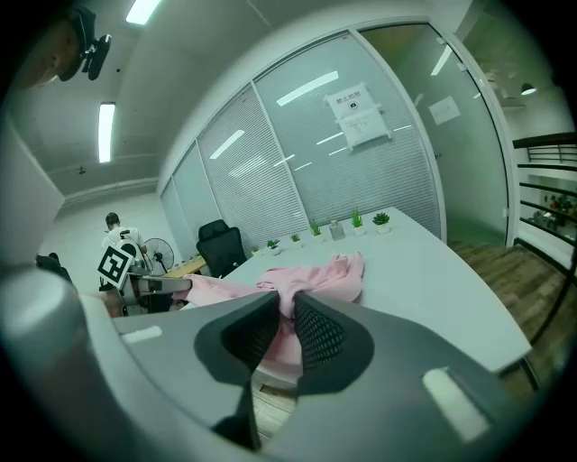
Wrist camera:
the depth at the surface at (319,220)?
Looks like 1174 mm.
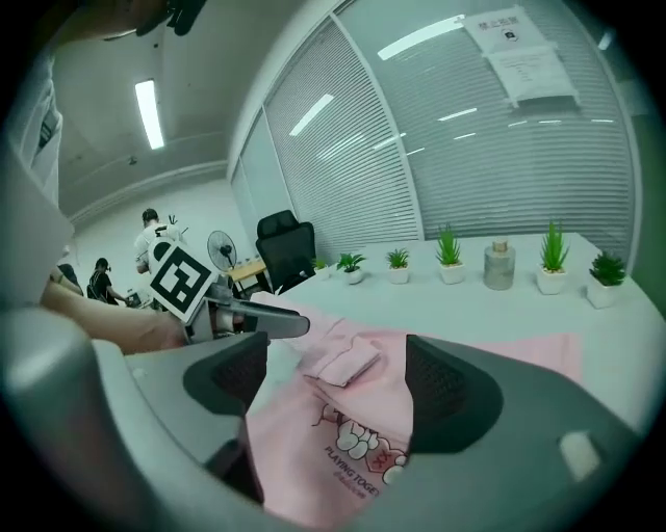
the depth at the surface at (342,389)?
Looks like 162 mm.
